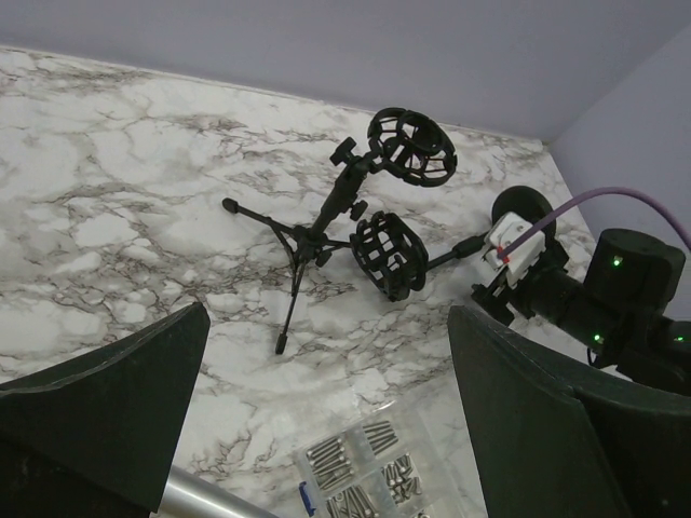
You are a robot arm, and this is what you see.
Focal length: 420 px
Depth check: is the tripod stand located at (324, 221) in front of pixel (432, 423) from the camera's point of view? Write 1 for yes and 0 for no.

1

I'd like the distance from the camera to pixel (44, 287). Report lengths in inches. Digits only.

15.6

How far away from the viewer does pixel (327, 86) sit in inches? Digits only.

26.5

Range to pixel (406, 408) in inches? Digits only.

19.3

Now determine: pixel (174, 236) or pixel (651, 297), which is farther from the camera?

pixel (174, 236)

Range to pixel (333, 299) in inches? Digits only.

20.4

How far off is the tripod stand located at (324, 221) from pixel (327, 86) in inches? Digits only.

13.5

